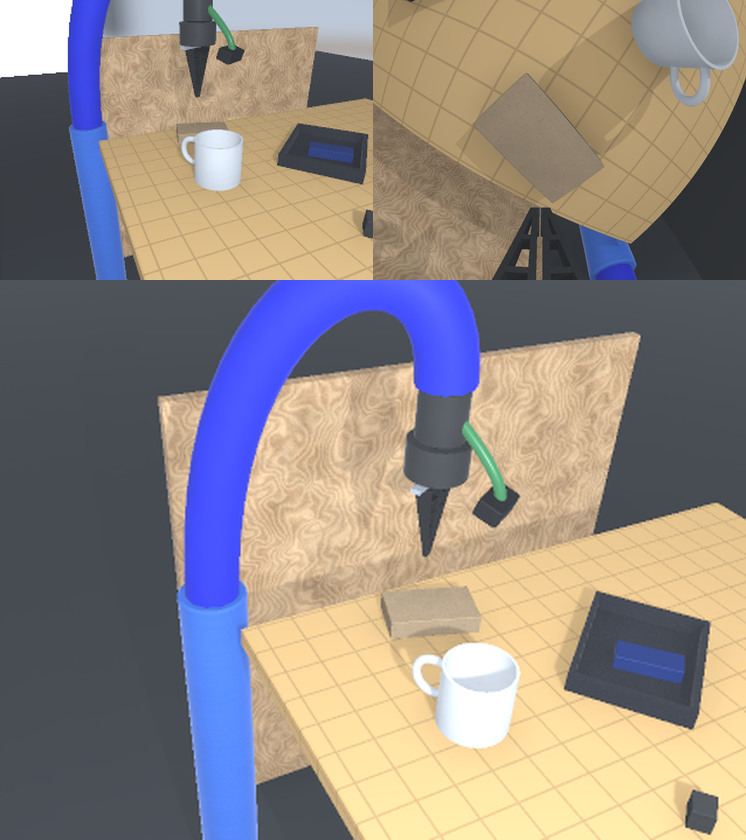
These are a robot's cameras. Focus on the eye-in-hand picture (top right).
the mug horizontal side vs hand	right
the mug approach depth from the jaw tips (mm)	35
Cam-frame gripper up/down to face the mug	up
